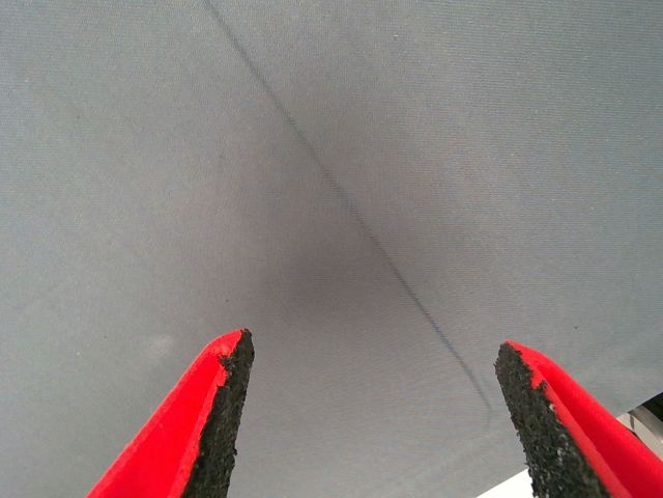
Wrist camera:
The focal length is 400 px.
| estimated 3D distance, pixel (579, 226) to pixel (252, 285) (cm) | 17.8 |
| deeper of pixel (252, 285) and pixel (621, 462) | pixel (252, 285) |
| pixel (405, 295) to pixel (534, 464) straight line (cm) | 14.0 |
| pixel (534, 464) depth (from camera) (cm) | 7.9 |
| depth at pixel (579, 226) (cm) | 21.7 |
